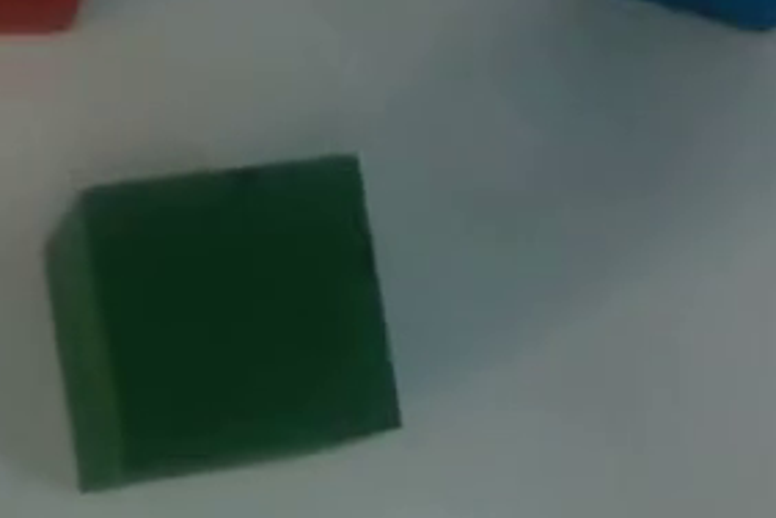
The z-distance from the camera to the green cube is 11 inches.
